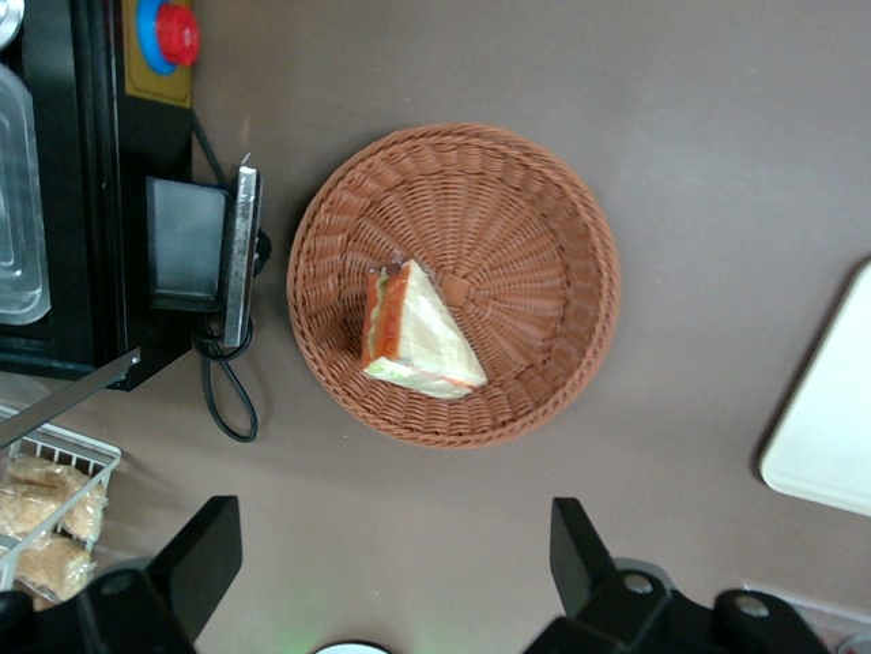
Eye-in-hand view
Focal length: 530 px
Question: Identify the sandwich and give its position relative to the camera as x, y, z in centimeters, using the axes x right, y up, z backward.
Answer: (-1.3, 0.0, -43.8)

